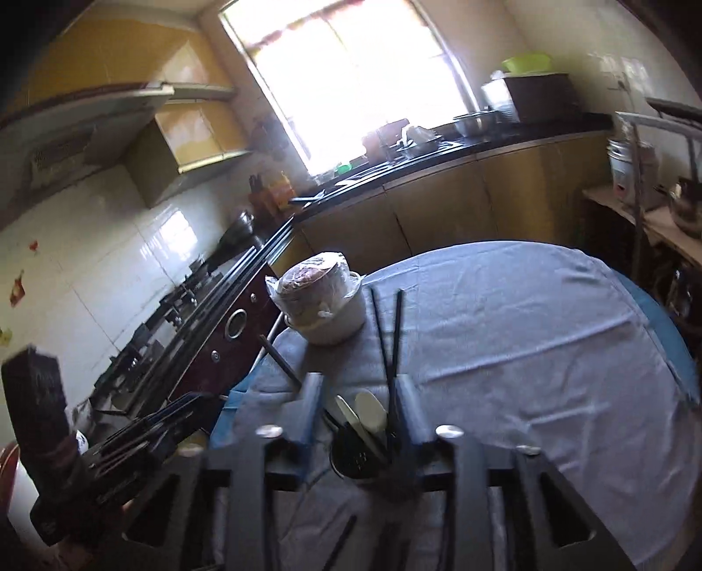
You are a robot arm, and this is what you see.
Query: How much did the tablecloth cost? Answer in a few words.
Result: Can't tell from the photo.
Query: Give me the depth of the holder at [358, 457].
Result: 0.249m.
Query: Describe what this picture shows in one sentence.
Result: A gripper reaches over a cloth-covered round table holding a dark cup of utensils and a white container, in a kitchen with a stove, yellowish cabinets and a bright window.
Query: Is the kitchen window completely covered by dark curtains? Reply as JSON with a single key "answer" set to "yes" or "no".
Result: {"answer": "no"}
Query: Is the spot at pixel [151, 375] out past 0.96m from the camera? Yes or no?
Result: No.
Query: What's the camera's distance to the spot at pixel [281, 251]?
Result: 1.020m.
